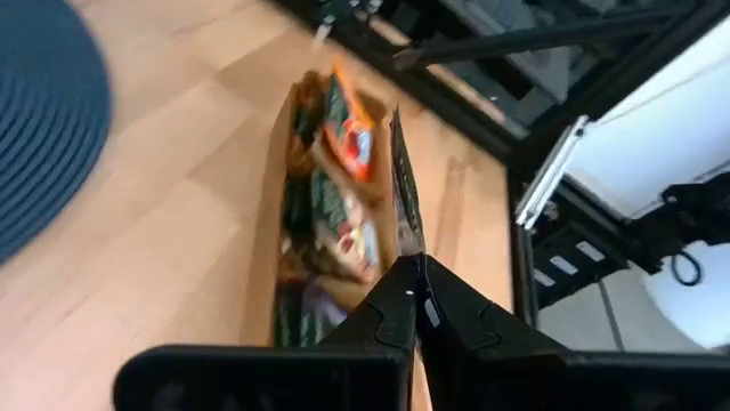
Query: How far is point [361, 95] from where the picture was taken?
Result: Point [361, 95] is at a depth of 0.284 meters.
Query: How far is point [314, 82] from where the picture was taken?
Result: Point [314, 82] is at a depth of 0.259 meters.
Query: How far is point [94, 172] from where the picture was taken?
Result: Point [94, 172] is at a depth of 0.203 meters.
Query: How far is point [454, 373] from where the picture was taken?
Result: Point [454, 373] is at a depth of 0.064 meters.
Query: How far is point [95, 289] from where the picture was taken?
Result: Point [95, 289] is at a depth of 0.170 meters.
